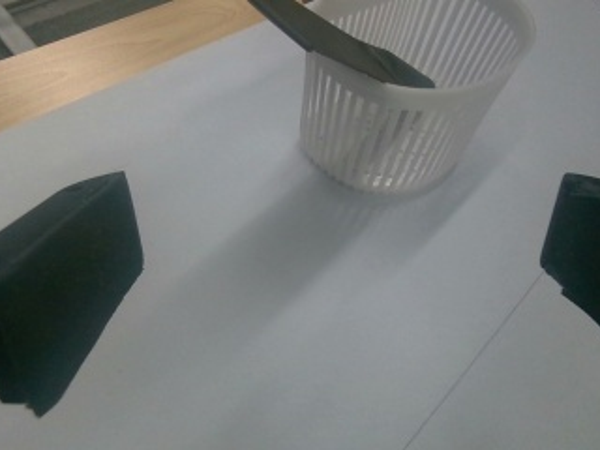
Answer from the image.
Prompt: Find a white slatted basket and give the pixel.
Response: (x=413, y=94)

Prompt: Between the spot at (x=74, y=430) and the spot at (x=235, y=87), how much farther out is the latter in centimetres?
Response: Approx. 12.8 cm.

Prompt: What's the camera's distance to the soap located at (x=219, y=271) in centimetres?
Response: The camera can't see the soap from here.

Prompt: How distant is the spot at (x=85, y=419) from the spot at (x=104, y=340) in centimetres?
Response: Approx. 3.6 cm.

